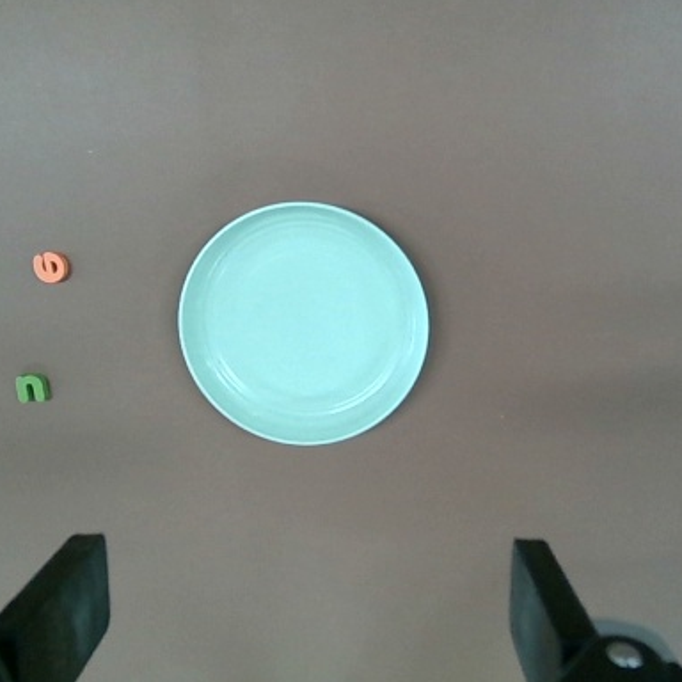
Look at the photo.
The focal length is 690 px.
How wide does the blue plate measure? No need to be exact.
Roughly 8 inches.
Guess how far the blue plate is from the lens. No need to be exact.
That's 22 inches.
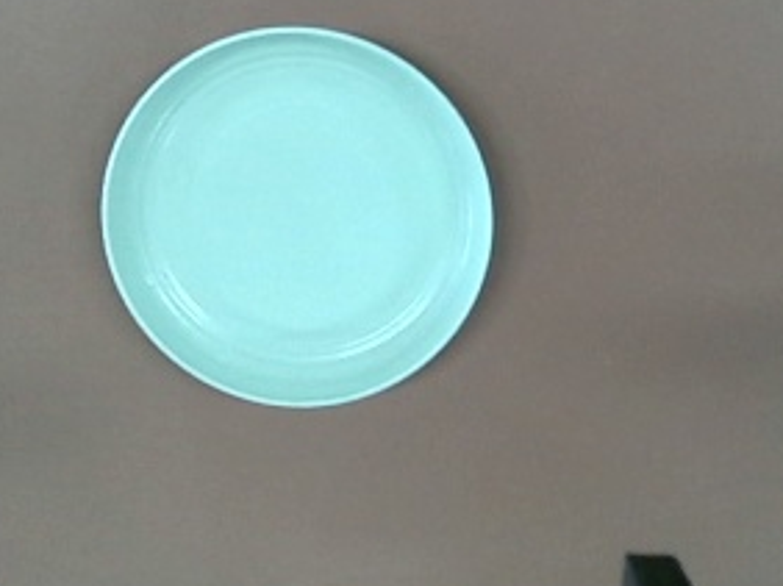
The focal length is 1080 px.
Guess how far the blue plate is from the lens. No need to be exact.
That's 22 inches.
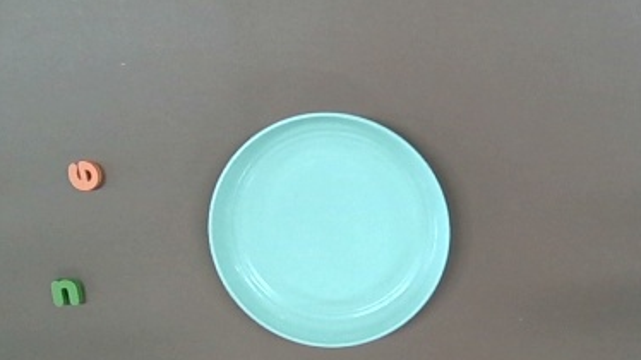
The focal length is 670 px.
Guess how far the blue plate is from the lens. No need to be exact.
That's 22 inches.
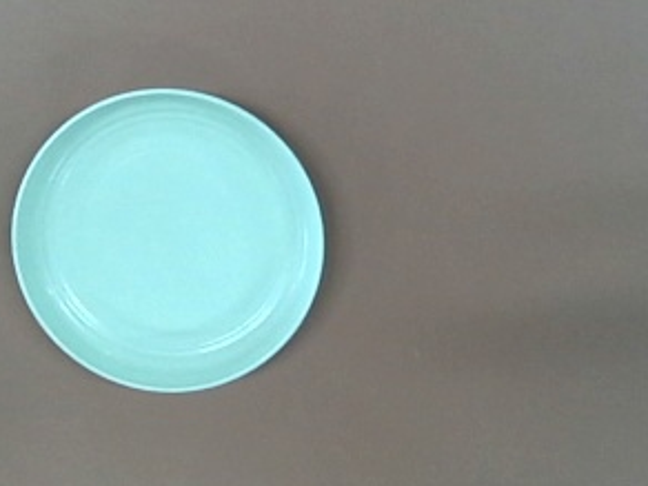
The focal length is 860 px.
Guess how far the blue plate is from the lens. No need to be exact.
That's 22 inches.
